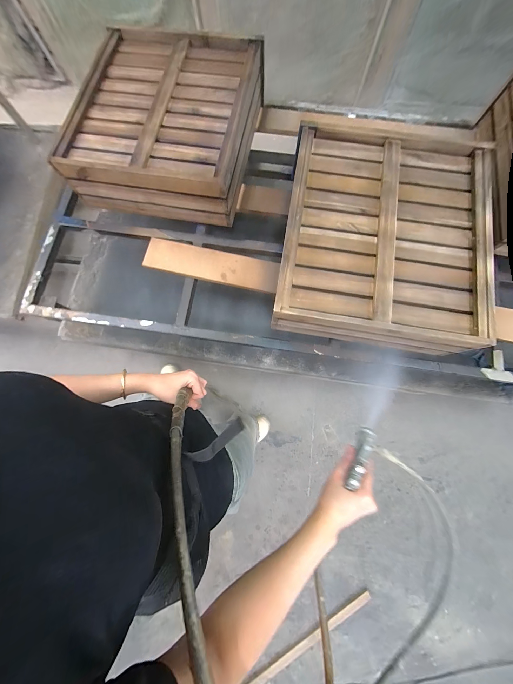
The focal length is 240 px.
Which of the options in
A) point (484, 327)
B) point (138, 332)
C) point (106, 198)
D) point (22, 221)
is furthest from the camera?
point (22, 221)

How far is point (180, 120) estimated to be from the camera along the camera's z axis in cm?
75.3

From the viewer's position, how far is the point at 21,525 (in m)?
0.181

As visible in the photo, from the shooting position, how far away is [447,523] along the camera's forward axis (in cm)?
110.6

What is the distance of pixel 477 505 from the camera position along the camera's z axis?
118.3 cm

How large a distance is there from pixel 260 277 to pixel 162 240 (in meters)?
0.373

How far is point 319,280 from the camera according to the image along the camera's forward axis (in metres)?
0.613

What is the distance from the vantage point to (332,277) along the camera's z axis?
60.6cm

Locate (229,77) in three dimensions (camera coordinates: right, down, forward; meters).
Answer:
(-0.090, -0.884, 0.790)

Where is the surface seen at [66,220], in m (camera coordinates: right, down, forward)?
(-0.689, -0.440, 0.856)

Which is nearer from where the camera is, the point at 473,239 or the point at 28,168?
the point at 473,239

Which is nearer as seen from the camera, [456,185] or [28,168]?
[456,185]

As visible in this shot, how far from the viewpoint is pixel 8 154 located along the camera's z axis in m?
1.311

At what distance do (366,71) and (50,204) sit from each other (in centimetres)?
219.2

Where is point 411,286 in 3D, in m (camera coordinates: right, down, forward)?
(0.397, -0.143, 0.608)

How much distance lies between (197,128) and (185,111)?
0.091 metres

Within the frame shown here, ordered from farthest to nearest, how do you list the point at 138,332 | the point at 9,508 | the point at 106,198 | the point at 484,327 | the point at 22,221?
the point at 22,221 > the point at 138,332 > the point at 106,198 > the point at 484,327 > the point at 9,508

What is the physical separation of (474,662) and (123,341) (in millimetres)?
2042

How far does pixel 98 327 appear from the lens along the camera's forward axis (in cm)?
101.6

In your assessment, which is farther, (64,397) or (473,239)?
(473,239)

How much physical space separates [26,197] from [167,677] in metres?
1.926

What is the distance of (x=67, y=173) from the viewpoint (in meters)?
0.720

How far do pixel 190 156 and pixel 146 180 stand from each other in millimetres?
148
